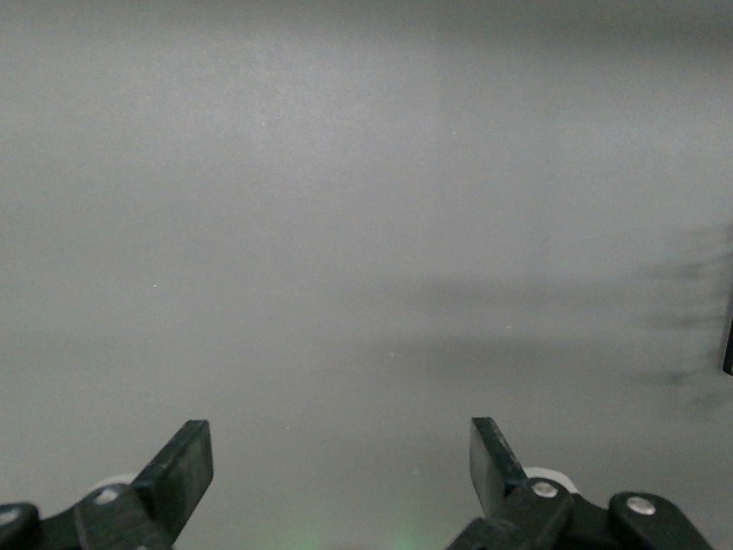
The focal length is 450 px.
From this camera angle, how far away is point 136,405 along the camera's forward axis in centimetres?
62.0

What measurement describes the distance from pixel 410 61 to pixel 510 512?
517 mm

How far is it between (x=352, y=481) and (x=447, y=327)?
269 millimetres

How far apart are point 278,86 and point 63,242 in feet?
1.13

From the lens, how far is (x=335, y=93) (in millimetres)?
523

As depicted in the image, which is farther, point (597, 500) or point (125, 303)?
point (597, 500)

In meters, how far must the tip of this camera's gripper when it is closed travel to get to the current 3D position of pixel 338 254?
0.41

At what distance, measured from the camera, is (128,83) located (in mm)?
525

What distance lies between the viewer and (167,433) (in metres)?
0.63

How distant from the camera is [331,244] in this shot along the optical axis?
0.56 meters

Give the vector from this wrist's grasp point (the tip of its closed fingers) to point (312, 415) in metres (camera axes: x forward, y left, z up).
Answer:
(0.453, 0.070, -0.126)

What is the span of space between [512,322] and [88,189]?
56.7 centimetres

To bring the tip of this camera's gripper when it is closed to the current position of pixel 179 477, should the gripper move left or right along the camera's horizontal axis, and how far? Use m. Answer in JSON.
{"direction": "left", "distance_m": 0.044}

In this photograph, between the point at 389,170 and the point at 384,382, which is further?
the point at 384,382

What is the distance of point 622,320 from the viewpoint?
577 mm

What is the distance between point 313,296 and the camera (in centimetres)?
57.9

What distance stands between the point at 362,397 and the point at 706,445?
0.48 m

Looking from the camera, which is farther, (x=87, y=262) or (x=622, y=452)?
(x=622, y=452)

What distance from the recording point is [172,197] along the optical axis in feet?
1.82

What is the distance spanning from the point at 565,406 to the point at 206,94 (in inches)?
24.14

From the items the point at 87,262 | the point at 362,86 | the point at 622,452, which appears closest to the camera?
the point at 362,86

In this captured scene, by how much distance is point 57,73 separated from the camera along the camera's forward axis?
524mm

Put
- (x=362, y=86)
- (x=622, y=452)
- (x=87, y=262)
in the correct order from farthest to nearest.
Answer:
(x=622, y=452), (x=87, y=262), (x=362, y=86)

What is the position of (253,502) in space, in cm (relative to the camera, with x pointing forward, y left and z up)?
(65.2, 17.2, -32.9)

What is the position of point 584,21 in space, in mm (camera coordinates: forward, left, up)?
(500, -244, 294)

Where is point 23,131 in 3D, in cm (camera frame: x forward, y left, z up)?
(54.0, 42.5, 18.2)

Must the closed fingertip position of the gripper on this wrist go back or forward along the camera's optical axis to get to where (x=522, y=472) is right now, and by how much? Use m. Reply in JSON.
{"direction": "back", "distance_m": 0.047}
